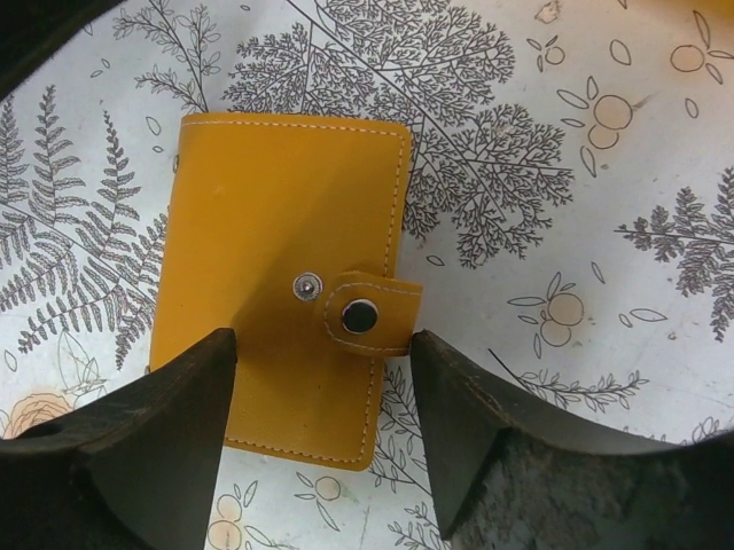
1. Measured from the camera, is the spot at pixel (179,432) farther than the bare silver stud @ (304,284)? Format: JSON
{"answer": false}
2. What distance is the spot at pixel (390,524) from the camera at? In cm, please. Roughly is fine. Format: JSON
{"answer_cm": 16}
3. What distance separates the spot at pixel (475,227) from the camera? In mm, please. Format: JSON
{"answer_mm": 157}
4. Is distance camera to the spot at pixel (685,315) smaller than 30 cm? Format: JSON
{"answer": true}
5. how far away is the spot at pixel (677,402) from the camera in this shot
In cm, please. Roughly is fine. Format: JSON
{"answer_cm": 15}
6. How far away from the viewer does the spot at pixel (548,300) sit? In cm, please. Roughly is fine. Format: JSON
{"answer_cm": 15}
